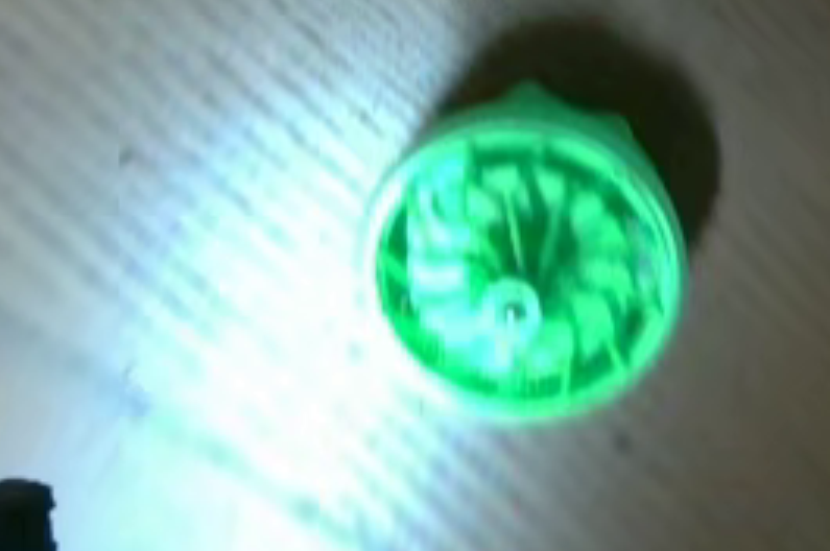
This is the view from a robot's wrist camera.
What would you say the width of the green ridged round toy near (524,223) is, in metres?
0.050
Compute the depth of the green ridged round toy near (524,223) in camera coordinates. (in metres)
0.158
